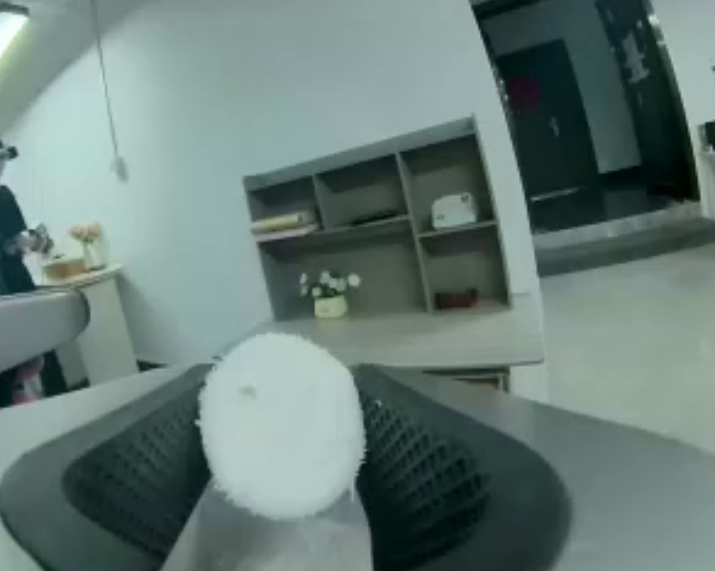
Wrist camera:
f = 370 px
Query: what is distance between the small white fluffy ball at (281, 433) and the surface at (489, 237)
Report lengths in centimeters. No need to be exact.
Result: About 115cm.
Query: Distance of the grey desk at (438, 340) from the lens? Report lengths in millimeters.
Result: Around 1024mm.
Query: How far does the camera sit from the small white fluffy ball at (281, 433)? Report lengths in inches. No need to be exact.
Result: Maybe 4in.
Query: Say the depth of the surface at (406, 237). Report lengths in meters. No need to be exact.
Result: Close to 1.25m.
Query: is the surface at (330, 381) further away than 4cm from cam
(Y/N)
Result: Y
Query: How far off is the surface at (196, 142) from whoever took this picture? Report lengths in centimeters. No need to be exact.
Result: It's about 141cm away.
